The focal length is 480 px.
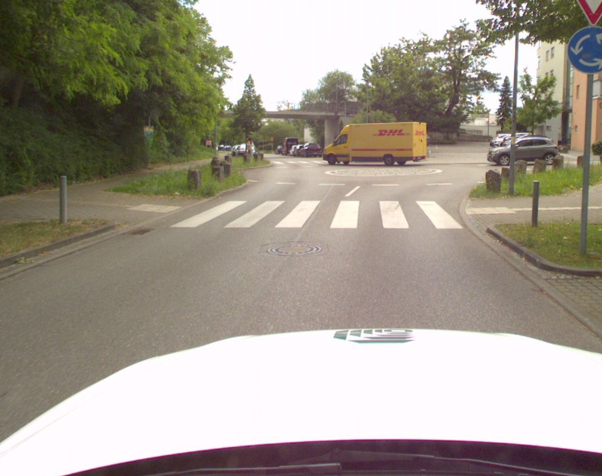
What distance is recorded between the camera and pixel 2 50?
9.50m

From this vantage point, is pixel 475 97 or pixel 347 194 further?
pixel 475 97

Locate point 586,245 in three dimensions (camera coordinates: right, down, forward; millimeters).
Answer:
(3906, 136, 6262)

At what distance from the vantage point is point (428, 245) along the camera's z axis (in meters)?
7.32

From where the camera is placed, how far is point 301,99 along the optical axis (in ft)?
223

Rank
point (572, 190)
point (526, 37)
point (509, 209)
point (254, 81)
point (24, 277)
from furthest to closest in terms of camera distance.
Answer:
1. point (254, 81)
2. point (572, 190)
3. point (509, 209)
4. point (526, 37)
5. point (24, 277)

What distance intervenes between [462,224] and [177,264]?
17.2ft

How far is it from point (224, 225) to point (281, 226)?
1067mm

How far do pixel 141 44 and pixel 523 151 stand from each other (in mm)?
20994

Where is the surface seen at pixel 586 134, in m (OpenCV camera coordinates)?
(26.36, -9.04, 40.59)

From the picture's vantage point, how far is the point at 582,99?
41.6m

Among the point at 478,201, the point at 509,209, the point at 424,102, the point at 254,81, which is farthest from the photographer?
the point at 254,81

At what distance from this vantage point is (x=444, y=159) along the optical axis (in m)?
33.6

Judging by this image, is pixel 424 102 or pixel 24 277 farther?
pixel 424 102

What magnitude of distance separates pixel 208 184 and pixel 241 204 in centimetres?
204

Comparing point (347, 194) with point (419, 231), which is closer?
point (419, 231)

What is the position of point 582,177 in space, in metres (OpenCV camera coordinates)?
(9.56, -1.92, 15.18)

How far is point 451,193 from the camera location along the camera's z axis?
14.0 metres

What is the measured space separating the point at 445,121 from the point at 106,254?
56.7 m

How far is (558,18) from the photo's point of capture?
7083 millimetres

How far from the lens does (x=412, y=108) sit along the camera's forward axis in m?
37.6

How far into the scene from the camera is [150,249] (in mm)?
7677

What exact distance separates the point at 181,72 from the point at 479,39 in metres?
12.5
